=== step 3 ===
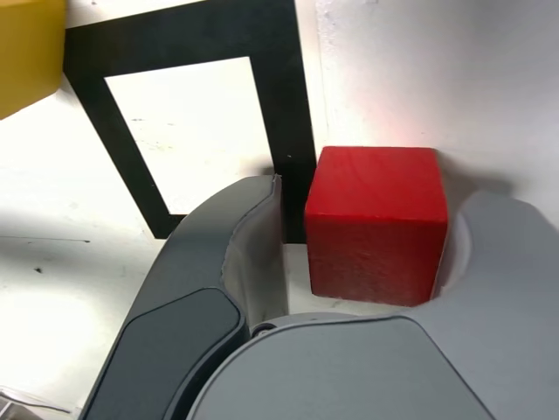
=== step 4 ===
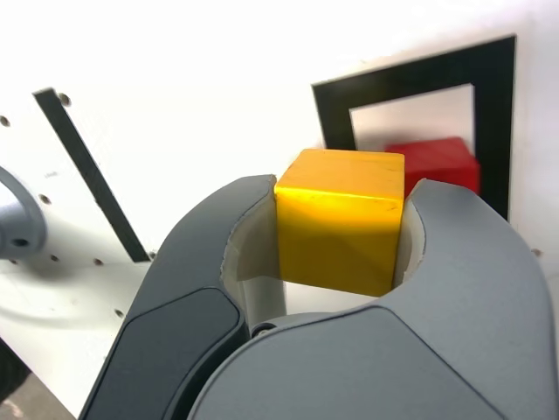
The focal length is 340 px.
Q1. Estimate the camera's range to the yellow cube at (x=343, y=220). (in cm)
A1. 10.3

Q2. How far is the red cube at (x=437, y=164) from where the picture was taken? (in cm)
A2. 16.0

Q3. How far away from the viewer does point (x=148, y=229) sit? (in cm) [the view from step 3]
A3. 18.8

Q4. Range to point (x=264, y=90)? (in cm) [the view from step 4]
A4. 19.6

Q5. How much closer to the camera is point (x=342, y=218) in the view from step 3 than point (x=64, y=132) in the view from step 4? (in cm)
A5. 14.8

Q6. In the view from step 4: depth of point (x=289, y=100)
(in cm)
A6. 19.6

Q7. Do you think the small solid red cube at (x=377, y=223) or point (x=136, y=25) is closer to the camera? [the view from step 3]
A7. small solid red cube at (x=377, y=223)

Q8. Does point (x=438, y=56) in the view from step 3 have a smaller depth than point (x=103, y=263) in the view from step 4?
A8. Yes

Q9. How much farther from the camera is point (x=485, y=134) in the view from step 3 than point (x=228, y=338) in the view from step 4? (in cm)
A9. 4.8

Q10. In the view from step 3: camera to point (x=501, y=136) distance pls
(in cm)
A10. 11.2

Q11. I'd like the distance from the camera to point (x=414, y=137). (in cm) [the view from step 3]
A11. 12.0

